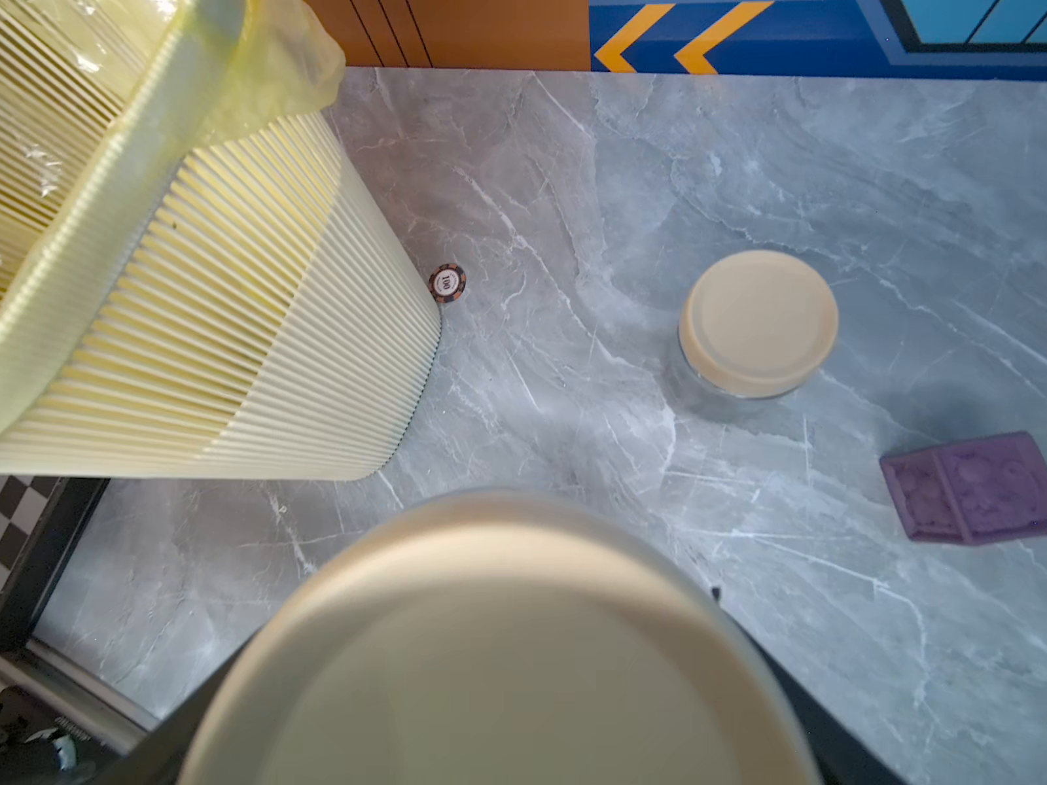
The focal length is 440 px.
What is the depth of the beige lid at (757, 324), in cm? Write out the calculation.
Physical size: about 8.4 cm
Edges: (716, 384), (802, 262)
Apparent size = sqrt((802 - 716)^2 + (384 - 262)^2) = 149 px
Depth = focal length * physical size / apparent size = 440 * 8.4 / 149 = 24.8 cm
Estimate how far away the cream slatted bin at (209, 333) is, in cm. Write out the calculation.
Physical size: about 17.4 cm
Edges: (152, 54), (163, 475)
Apparent size = sqrt((163 - 152)^2 + (475 - 54)^2) = 421 px
Depth = focal length * physical size / apparent size = 440 * 17.4 / 421 = 18.2 cm
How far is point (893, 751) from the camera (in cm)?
28.2
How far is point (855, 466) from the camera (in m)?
0.327
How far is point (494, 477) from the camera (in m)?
0.390
